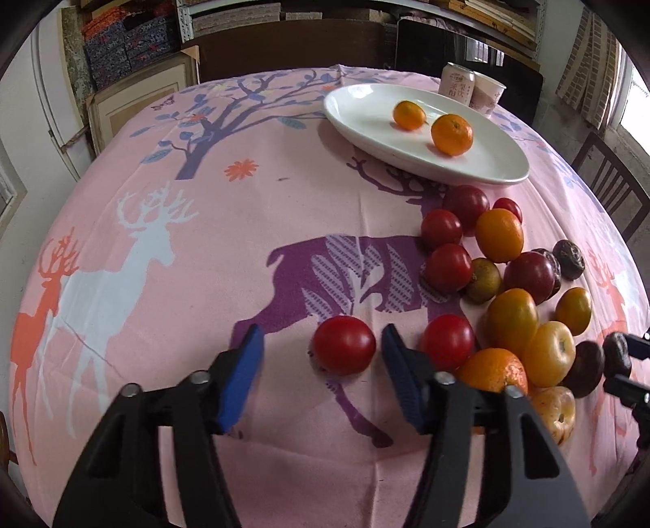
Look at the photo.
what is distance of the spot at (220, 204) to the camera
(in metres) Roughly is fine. 0.19
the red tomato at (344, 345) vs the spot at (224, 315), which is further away spot at (224, 315)
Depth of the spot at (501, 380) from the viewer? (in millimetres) 82
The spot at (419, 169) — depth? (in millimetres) 177
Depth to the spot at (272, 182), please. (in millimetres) 199
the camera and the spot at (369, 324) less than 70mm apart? no
